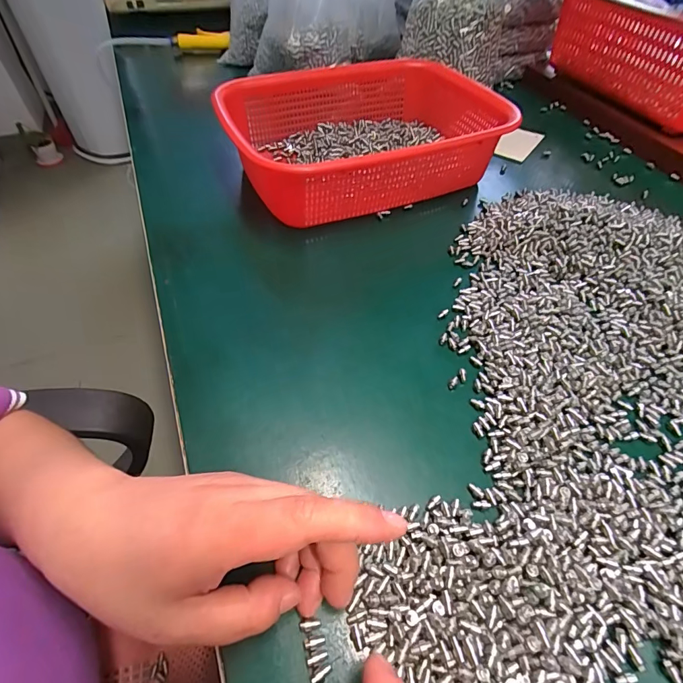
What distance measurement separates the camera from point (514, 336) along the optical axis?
30.2 centimetres

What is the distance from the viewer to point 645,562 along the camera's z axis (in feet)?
0.69

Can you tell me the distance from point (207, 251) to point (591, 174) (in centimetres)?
46.0

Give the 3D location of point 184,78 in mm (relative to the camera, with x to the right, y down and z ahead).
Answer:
(-319, -535, 814)

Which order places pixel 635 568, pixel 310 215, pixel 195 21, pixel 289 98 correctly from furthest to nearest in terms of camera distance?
pixel 195 21 → pixel 289 98 → pixel 310 215 → pixel 635 568

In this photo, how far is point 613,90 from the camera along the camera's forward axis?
52.0cm

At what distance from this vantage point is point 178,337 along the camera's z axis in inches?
12.20

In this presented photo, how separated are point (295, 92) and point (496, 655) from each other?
526 mm

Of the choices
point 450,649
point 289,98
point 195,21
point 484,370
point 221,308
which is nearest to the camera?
point 450,649

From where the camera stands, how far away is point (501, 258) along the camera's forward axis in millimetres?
366

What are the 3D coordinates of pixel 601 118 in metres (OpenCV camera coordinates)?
(0.357, -0.305, 0.548)

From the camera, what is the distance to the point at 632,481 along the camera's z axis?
0.24 m

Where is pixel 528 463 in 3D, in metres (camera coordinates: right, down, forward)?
(0.112, 0.073, 0.239)

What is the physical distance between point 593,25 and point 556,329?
1.661 ft

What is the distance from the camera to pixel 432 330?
314 mm

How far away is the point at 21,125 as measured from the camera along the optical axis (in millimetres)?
2140

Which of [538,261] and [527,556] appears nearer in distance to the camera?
[527,556]

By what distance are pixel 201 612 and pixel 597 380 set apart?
27.7cm

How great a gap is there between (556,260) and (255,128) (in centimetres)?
37.0

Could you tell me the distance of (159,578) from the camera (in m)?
0.15

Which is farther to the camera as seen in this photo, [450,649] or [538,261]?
[538,261]

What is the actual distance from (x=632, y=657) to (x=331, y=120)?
0.56 m

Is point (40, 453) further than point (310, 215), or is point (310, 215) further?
point (310, 215)
